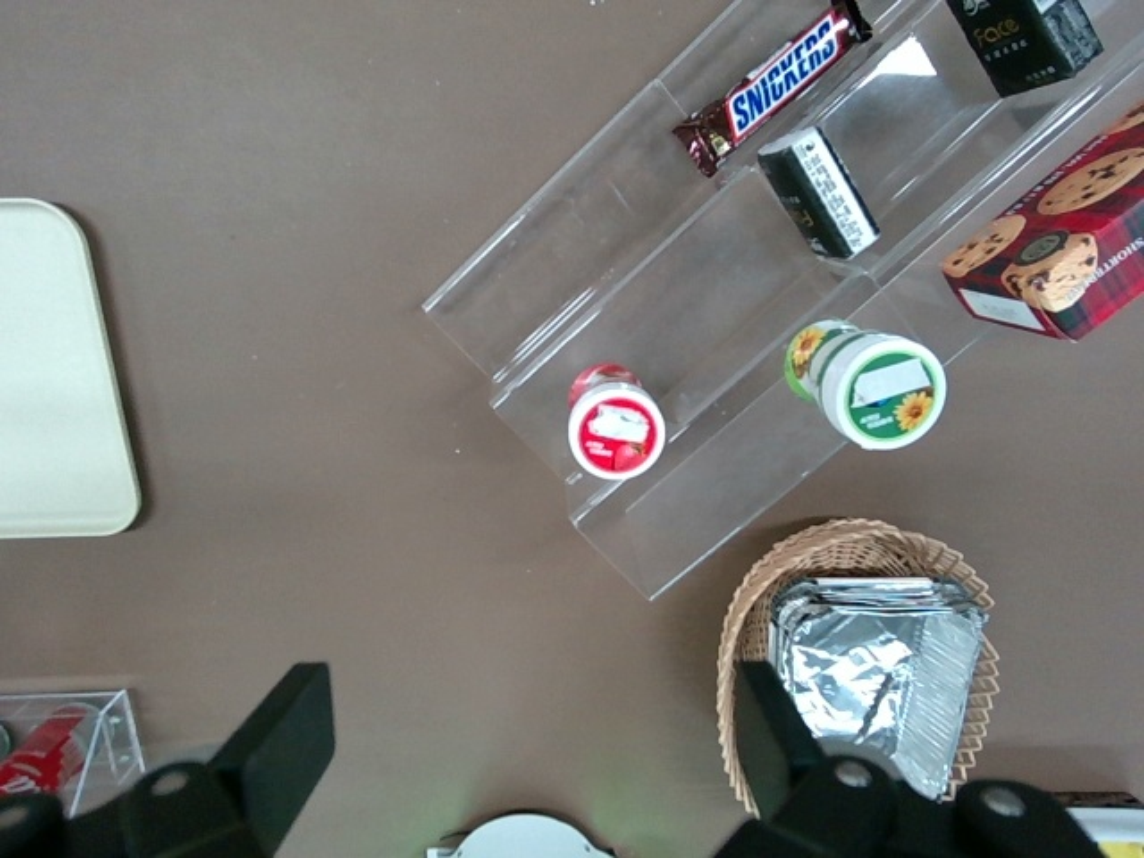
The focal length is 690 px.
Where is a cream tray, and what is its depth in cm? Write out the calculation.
Pixel: (54, 358)
Opposite edges: (71, 217), (71, 537)
Apparent span = 537 − 217 = 320 px
True span ≈ 26.2 cm
Distance = focal length × true span ÷ apparent span = 690 × 26.2 ÷ 320 = 56.5 cm
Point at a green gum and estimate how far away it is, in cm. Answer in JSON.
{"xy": [867, 383], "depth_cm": 32.4}
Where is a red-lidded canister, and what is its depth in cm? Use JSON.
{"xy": [617, 428], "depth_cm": 38.9}
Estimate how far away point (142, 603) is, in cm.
59.9
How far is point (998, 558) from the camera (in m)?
0.61
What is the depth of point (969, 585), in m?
0.55
